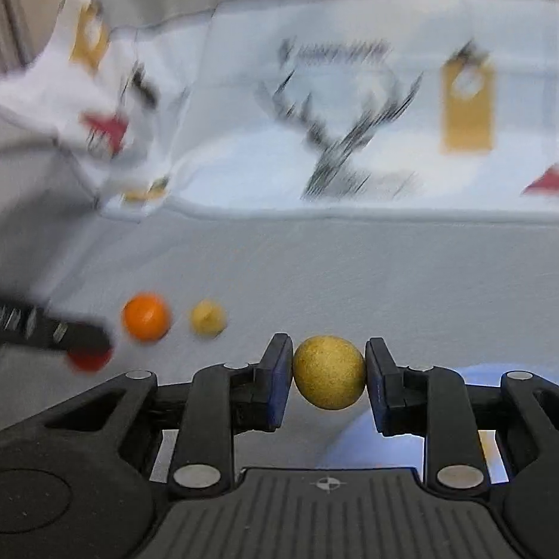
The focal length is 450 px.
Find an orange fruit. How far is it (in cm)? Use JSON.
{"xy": [146, 317], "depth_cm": 32.0}
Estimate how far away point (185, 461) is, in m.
0.060
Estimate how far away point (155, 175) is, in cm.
56.6
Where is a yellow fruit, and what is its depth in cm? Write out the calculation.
Position in the image: (328, 365)
Edges: (329, 335), (329, 409)
Apparent size = 409 − 335 = 74 px
True size ≈ 2.2 cm
Distance = focal length × true size ÷ apparent size = 450 × 2.2 ÷ 74 = 13.4 cm
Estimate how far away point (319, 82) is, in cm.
51.5
